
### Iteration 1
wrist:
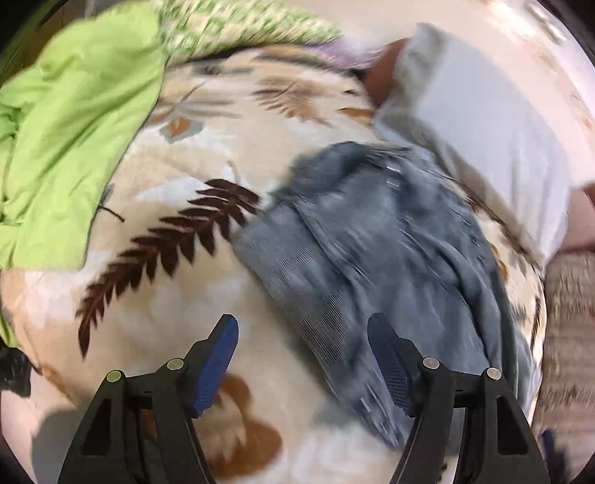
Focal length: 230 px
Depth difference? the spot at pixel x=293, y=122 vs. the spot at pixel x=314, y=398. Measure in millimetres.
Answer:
159 mm
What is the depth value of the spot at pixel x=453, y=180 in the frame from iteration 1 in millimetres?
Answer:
418 mm
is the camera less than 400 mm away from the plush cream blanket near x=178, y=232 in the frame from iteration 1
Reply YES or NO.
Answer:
YES

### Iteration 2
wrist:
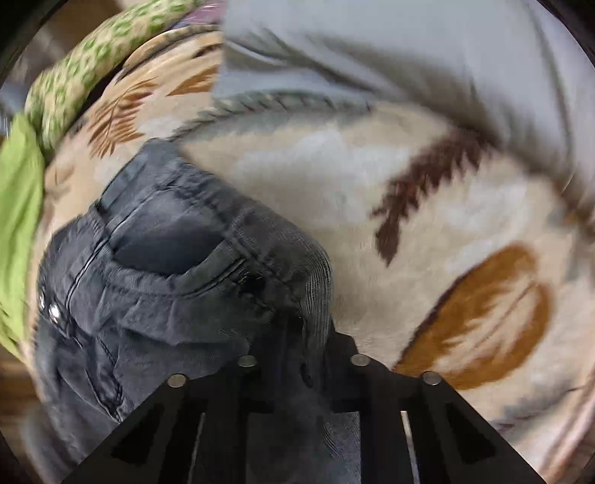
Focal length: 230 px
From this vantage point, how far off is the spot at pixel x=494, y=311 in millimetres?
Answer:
107 mm
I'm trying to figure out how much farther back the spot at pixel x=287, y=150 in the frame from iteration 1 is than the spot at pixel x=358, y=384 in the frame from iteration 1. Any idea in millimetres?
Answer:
138 mm

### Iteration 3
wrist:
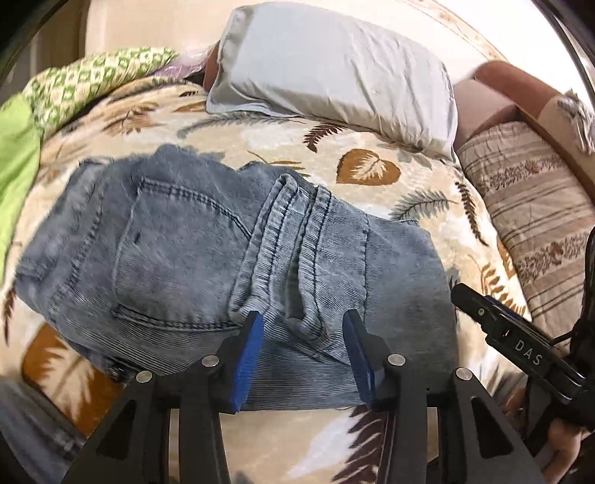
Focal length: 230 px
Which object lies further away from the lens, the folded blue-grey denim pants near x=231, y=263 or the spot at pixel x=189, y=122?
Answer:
the spot at pixel x=189, y=122
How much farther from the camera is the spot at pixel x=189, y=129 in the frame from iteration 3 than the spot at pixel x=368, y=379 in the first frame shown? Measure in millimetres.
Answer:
192 mm
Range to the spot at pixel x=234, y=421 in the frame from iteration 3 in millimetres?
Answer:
127 mm
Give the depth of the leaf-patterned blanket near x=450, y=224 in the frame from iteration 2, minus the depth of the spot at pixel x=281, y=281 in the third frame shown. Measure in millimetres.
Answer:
-55 mm
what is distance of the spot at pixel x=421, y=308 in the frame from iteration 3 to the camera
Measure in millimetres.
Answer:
194 mm
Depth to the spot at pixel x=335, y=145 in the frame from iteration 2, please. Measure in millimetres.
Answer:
150 mm
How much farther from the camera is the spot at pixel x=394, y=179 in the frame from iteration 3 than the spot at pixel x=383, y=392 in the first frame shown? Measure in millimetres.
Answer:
243 mm
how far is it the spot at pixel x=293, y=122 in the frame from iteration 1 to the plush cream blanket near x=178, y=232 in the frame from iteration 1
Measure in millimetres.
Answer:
245 mm
